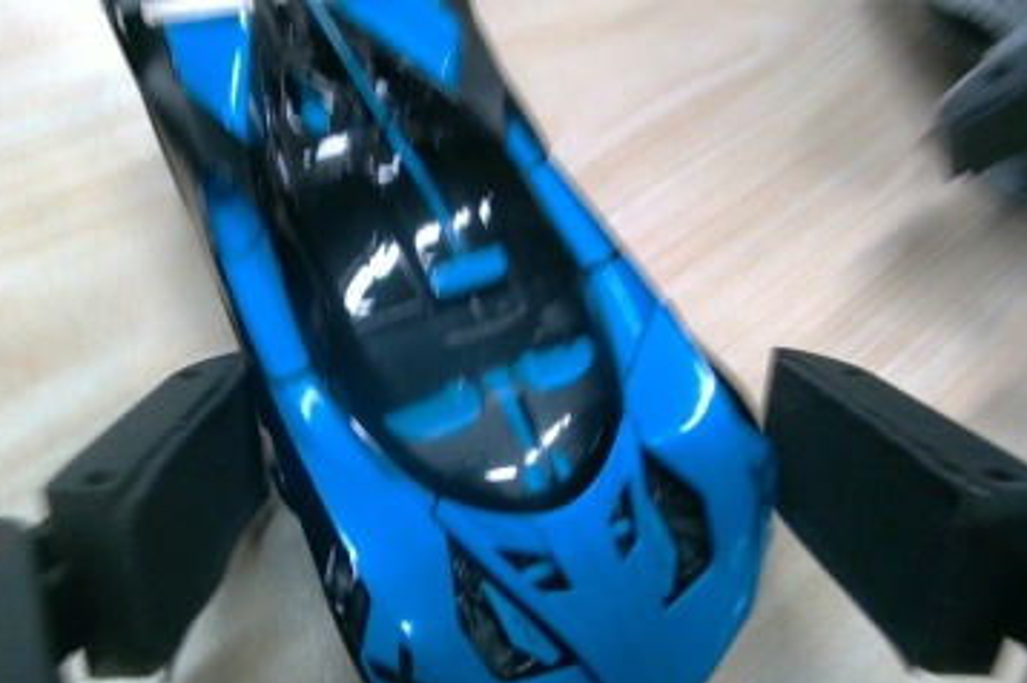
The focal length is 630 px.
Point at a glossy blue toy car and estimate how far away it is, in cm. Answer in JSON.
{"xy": [523, 477], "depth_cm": 7.7}
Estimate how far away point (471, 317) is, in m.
0.085
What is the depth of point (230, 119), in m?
0.084
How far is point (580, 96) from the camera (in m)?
0.160
